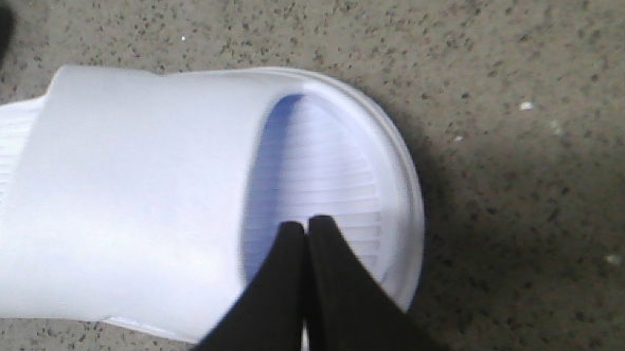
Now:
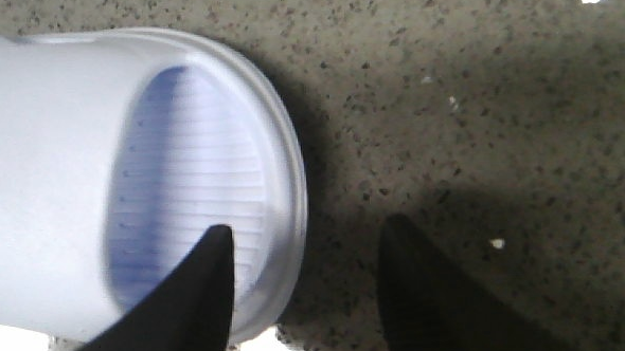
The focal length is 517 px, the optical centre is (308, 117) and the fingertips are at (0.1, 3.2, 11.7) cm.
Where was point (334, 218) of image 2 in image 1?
[442, 237]
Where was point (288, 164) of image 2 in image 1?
[404, 175]
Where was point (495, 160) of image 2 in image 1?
[602, 180]
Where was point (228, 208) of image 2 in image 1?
[346, 220]
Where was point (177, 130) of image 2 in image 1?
[294, 153]
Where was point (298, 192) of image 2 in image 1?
[414, 202]
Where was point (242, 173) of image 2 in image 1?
[357, 187]
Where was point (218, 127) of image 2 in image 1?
[333, 148]
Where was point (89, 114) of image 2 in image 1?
[226, 130]
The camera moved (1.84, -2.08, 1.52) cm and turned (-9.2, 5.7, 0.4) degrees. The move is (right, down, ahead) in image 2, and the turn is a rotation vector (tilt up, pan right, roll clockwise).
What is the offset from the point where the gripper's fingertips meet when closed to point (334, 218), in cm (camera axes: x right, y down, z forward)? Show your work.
In image 1: (442, 237)
Lens distortion: small
Without the rotation = (442, 237) rotated by (9.2, -5.7, -0.4) degrees = (386, 150)
Shift in y = 150 - 218 = -68 px
Pixels from centre = 150 - 117 = 33 px
Depth = (focal length × move down - pixels from centre × move ahead) / shift = (517 × (-2.08) - 33 × 1.52) / (-68) = (-1075.36 - 50.16) / (-68) = -1125.52 / (-68) = 16.6 cm
Right of the camera = (x - centre x) × depth / focal length = (334 - 308) × 16.6 / 517 = 0.8 cm
Down from the camera = (y - centre y) × depth / focal length = (218 - 117) × 16.6 / 517 = 3.2 cm
Offset = (right, down, depth) - fingertips = (0.8, 3.2, 16.6) - (0.1, 3.2, 11.7) = (0.7, 0.0, 4.9) cm
Would the fingertips close on that exact spot? no
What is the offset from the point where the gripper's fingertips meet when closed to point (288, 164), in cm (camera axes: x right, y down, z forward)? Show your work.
In image 1: (404, 175)
Lens distortion: small
Without the rotation = (404, 175) rotated by (9.2, -5.7, -0.4) degrees = (351, 91)
Shift in y = 91 - 164 = -73 px
Pixels from centre = 91 - 117 = -26 px
Depth = (focal length × move down - pixels from centre × move ahead) / shift = (517 × (-2.08) - (-26) × 1.52) / (-73) = (-1075.36 - (-39.52)) / (-73) = -1035.84 / (-73) = 14.2 cm
Right of the camera = (x - centre x) × depth / focal length = (288 - 308) × 14.2 / 517 = -0.5 cm
Down from the camera = (y - centre y) × depth / focal length = (164 - 117) × 14.2 / 517 = 1.3 cm
Offset = (right, down, depth) - fingertips = (-0.5, 1.3, 14.2) - (0.1, 3.2, 11.7) = (-0.6, -1.9, 2.5) cm
Would the fingertips close on that exact spot? no
